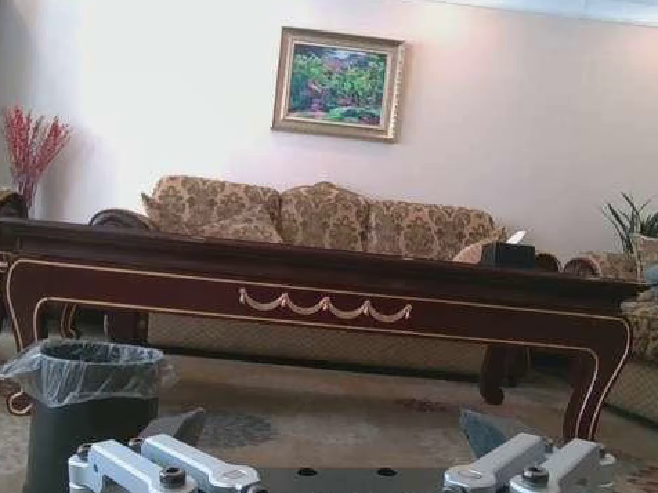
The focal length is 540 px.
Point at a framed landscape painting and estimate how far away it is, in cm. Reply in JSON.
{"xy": [339, 82], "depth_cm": 343.4}
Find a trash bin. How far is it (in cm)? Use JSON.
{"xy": [94, 392], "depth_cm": 86.2}
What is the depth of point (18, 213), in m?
2.116
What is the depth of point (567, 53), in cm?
347.9
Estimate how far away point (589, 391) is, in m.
1.457
